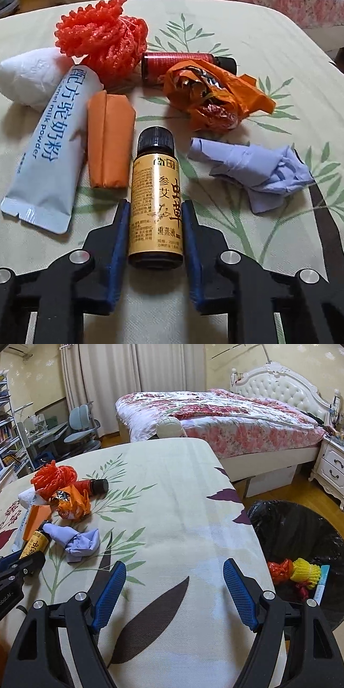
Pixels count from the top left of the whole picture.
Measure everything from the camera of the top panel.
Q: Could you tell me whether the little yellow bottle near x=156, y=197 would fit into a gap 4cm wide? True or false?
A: True.
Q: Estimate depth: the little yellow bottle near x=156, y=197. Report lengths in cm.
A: 10.9
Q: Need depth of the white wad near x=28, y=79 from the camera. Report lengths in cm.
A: 14.1
